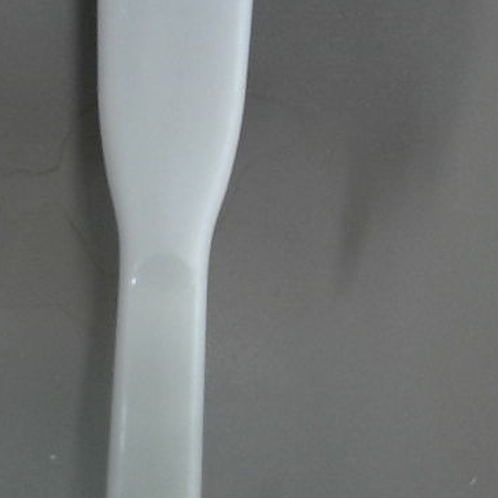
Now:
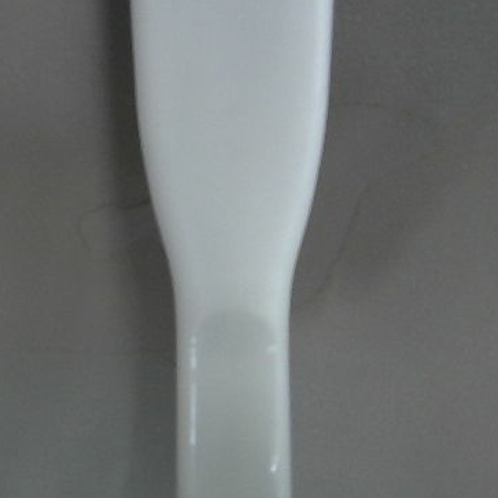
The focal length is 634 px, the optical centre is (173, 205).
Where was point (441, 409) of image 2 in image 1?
[307, 366]
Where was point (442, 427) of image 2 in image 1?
[308, 382]
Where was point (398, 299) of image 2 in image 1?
[272, 267]
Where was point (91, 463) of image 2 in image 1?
out of view
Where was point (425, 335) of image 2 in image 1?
[295, 299]
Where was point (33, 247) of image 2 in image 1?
out of view
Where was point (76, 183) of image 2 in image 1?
out of view
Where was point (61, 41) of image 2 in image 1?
out of view
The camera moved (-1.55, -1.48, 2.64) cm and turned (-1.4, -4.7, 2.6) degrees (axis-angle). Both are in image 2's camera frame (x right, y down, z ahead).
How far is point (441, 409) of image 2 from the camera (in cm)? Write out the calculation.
In image 1: (307, 366)
Lens distortion: small
Corrected for the turn = (307, 366) rotated by (1.4, 4.7, -2.6) degrees = (368, 345)
Disparity in x = 368 − 441 = -73 px
Pixels from centre = 368 − 173 = 195 px
Depth = (focal length × move right − pixels from centre × move ahead) / disparity = (634 × (-1.55) − 195 × 2.64) / (-73) = (-982.7 − 514.8) / (-73) = -1497.5 / (-73) = 20.5 cm
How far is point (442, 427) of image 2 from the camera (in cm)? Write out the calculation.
In image 1: (308, 382)
Lens distortion: small
Corrected for the turn = (308, 382) rotated by (1.4, 4.7, -2.6) degrees = (370, 361)
Disparity in x = 370 − 442 = -72 px
Pixels from centre = 370 − 173 = 197 px
Depth = (focal length × move right − pixels from centre × move ahead) / disparity = (634 × (-1.55) − 197 × 2.64) / (-72) = (-982.7 − 520.08) / (-72) = -1502.78 / (-72) = 20.9 cm
